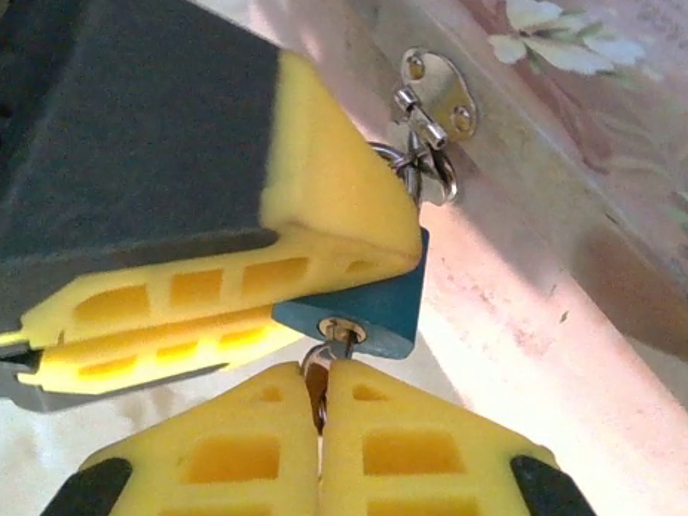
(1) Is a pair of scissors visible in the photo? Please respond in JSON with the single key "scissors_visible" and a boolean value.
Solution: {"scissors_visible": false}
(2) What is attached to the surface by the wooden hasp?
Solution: The hasp is metal, not wooden.
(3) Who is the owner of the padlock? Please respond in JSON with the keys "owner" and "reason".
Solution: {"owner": null, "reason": "The owner of the padlock cannot be determined from the photo."}
